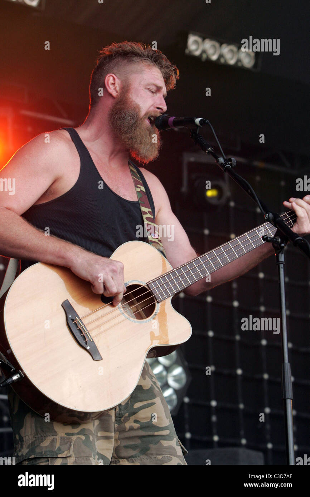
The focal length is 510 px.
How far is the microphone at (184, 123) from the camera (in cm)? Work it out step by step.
Edge pixels: (154, 125), (208, 121)
Actual size parallel to the image plane ~ 27.2 cm
Size in the image = sqrt((208 - 154)**2 + (125 - 121)**2) = 54 px
Distance from the camera = focal length * actual size / size in the image = 510 * 27.2 / 54 = 256.9 cm
